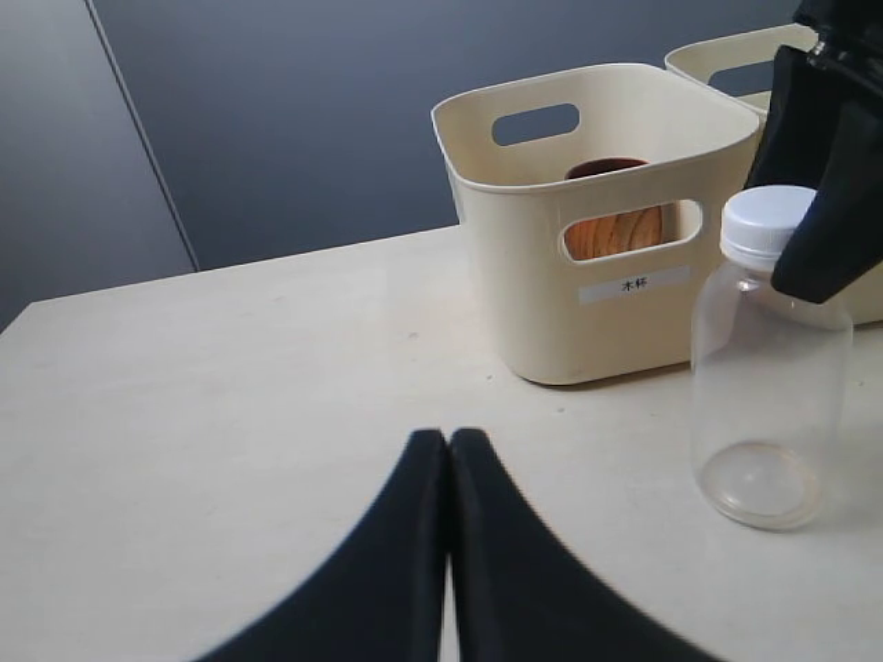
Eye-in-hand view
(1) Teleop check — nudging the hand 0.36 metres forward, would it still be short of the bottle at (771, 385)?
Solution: no
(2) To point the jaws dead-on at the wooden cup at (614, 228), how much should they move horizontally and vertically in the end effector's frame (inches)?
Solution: Shift 5.0 inches to the right and 2.1 inches down.
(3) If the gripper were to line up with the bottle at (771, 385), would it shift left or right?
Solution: Looks like right.
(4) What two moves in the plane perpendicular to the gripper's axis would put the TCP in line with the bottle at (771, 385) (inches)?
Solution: To line the gripper up with the bottle at (771, 385) in its own frame, it should move 5.8 inches to the right and 2.8 inches down.
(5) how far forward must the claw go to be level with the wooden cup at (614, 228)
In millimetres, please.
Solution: That'd be 389 millimetres.
